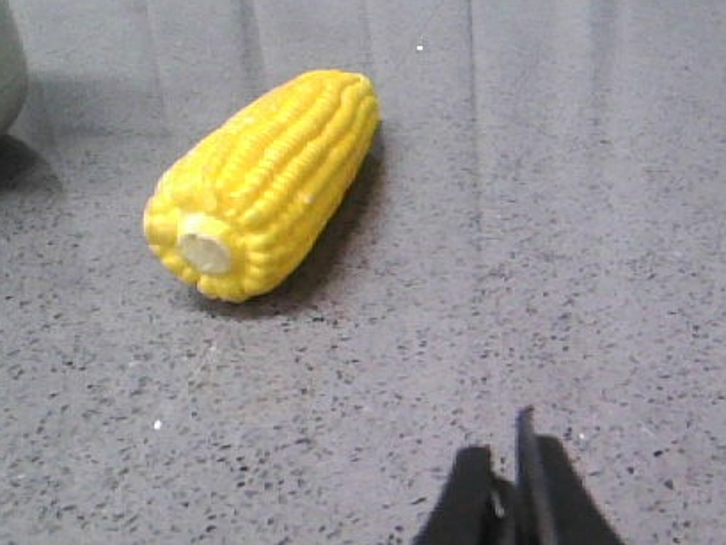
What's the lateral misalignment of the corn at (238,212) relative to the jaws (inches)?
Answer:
It's 3.3 inches left.
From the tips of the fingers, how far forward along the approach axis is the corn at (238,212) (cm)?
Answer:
That'd be 16.1 centimeters.
